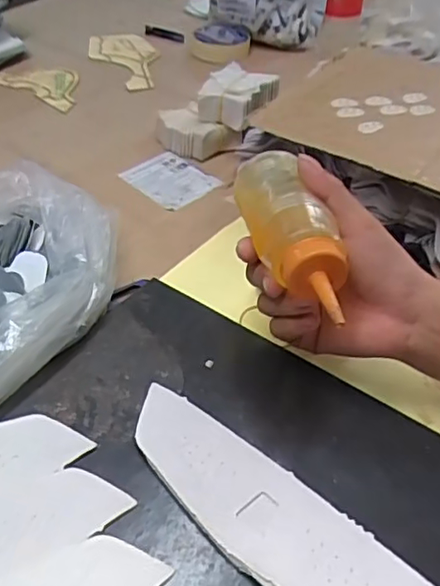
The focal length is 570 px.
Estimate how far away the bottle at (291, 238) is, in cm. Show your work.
Opposite edges: (261, 153), (338, 325)
Physical size ≈ 11.3 cm
Apparent size = √((338 - 261)² + (325 - 153)²) = 188 px
Distance from the camera = focal length × physical size / apparent size = 570 × 11.3 / 188 = 34.3 cm
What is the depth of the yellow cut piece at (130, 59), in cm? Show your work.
Opposite edges: (90, 36), (152, 88)
Physical size ≈ 11.7 cm
Apparent size = √((152 - 90)² + (88 - 36)²) = 81 px
Distance from the camera = focal length × physical size / apparent size = 570 × 11.7 / 81 = 82.3 cm
